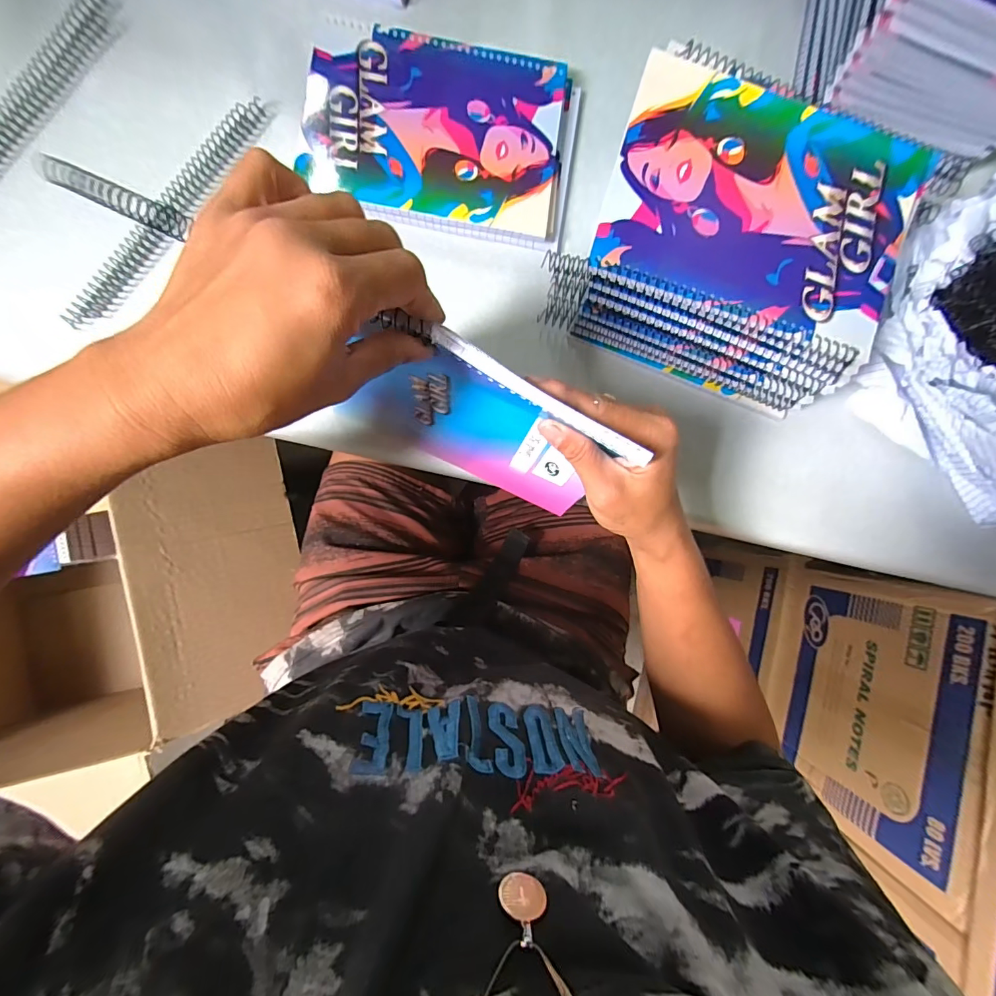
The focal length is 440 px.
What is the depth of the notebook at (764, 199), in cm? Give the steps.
Edges: (620, 146), (902, 239)
Physical size ≈ 19.2 cm
Apparent size = sqrt((902 - 620)^2 + (239 - 146)^2) = 297 px
Depth = focal length * physical size / apparent size = 440 * 19.2 / 297 = 28.4 cm
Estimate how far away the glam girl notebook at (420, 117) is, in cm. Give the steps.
Edges: (302, 104), (570, 159)
Physical size ≈ 21.8 cm
Apparent size = sqrt((570 - 302)^2 + (159 - 104)^2) = 274 px
Depth = focal length * physical size / apparent size = 440 * 21.8 / 274 = 35.0 cm
